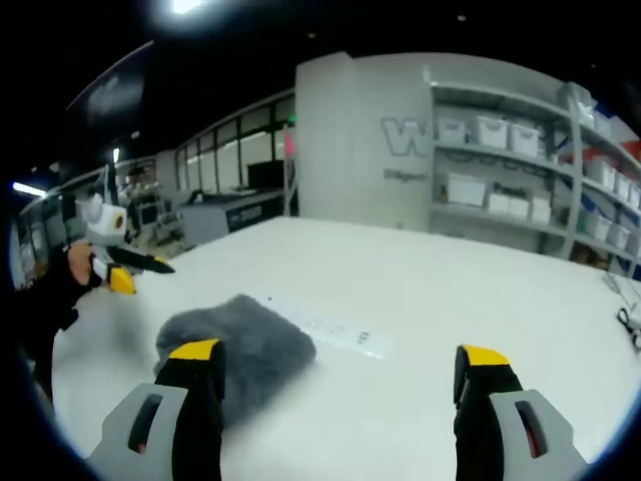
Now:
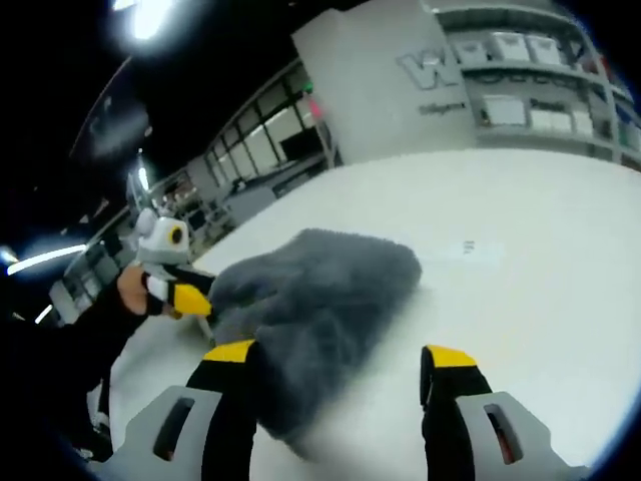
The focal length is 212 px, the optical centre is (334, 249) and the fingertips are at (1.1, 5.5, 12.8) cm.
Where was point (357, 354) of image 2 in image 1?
[260, 400]
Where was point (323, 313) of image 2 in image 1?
[241, 370]
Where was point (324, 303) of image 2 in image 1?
[243, 363]
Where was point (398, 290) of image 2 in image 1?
[293, 365]
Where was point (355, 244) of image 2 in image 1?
[272, 322]
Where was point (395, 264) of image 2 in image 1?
[296, 346]
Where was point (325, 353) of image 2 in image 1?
[241, 395]
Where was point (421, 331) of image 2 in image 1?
[307, 396]
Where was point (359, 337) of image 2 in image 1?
[264, 391]
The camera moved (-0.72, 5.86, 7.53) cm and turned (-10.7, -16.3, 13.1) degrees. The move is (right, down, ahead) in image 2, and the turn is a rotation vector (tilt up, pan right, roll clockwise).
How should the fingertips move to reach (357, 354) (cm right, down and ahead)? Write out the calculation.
Match in image 1: (260, 400)
Lens distortion: too large to triangulate
Depth ≈ 13.8 cm
Right of the camera ≈ 1.6 cm
Down from the camera ≈ 7.5 cm
Offset = (right, down, depth) - fingertips = (1.6, 7.5, 13.8) - (1.1, 5.5, 12.8) = (0.5, 2.0, 1.0) cm
Between the fingers? no
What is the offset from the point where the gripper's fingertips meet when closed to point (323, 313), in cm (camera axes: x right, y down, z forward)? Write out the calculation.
Match in image 1: (241, 370)
Lens distortion: too large to triangulate
Depth ≈ 14.3 cm
Right of the camera = (x - centre x) × depth / focal length = (323 - 334) × 14.3 / 212 = -0.7 cm
Down from the camera = (y - centre y) × depth / focal length = (313 - 249) × 14.3 / 212 = 4.3 cm
Offset = (right, down, depth) - fingertips = (-0.7, 4.3, 14.3) - (1.1, 5.5, 12.8) = (-1.8, -1.2, 1.5) cm
Between the fingers? no
